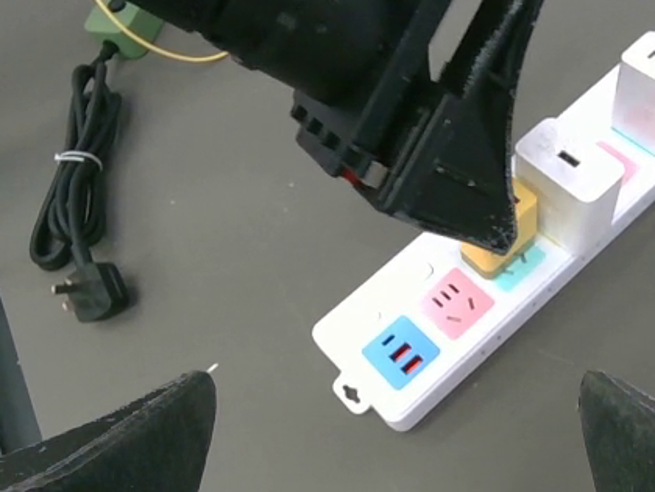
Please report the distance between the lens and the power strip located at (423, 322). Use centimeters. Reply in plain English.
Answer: The power strip located at (423, 322) is at a depth of 35 centimetres.
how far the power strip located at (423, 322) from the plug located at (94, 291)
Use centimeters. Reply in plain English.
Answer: In the real scene, the power strip located at (423, 322) and the plug located at (94, 291) are separated by 22 centimetres, point to point.
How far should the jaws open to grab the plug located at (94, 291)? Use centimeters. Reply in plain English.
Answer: To fit around the plug located at (94, 291), the fingers should spread 4 centimetres.
